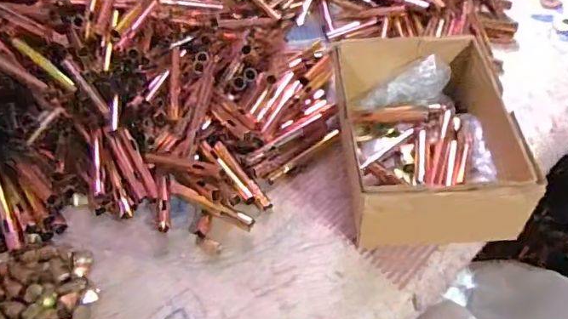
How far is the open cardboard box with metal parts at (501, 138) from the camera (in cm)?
44.4
